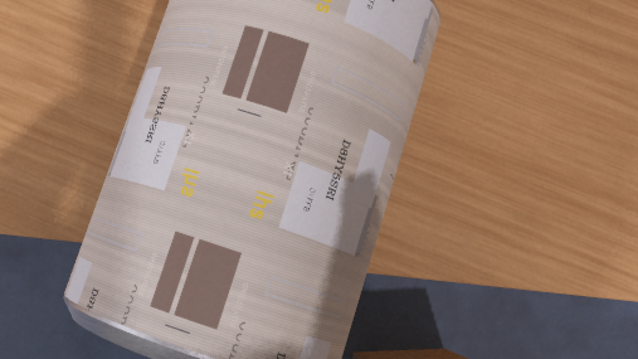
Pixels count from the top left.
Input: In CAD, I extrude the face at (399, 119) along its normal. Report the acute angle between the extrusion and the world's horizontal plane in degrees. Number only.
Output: 28
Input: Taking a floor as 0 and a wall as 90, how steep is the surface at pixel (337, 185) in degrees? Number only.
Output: 36
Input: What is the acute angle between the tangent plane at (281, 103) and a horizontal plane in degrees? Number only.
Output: 6
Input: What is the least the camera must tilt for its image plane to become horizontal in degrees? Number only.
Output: 7
